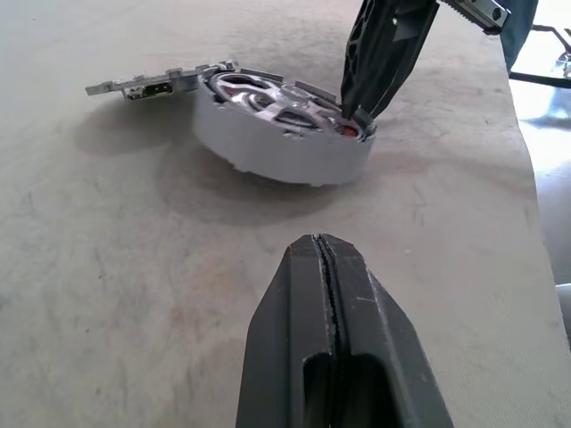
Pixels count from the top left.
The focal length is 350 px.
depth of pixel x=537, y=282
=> 150 mm
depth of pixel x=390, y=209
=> 176 mm
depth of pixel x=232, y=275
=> 137 mm
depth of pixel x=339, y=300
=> 66 mm
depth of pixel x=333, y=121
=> 215 mm
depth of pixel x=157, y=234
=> 152 mm
